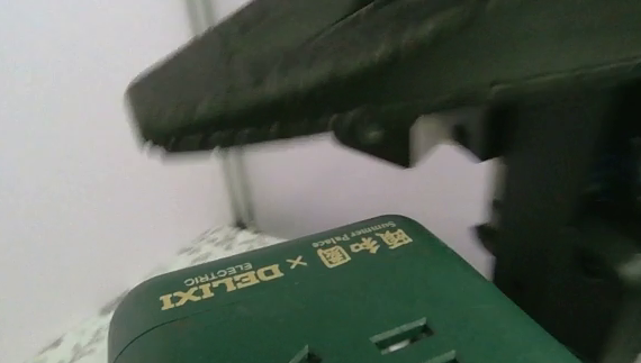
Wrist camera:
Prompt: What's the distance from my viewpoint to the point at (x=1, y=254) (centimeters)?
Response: 51.5 centimeters

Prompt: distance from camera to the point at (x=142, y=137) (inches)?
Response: 2.5 inches

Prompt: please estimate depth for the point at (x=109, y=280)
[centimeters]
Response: 62.9 centimeters

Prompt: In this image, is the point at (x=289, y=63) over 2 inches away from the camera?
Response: yes

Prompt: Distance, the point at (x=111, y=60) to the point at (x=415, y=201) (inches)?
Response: 16.3 inches

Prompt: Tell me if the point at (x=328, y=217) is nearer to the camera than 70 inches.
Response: yes

